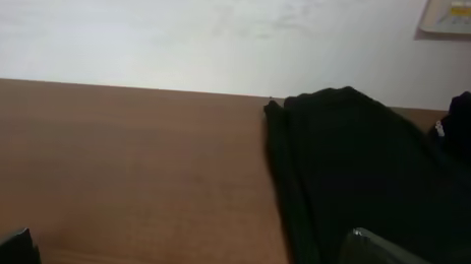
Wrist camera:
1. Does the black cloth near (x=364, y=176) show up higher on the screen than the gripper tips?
Yes
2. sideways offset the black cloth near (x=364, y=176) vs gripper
Right by 0.210 m
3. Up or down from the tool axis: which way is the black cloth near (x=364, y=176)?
Down
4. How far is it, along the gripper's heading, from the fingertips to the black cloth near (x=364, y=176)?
0.263 m
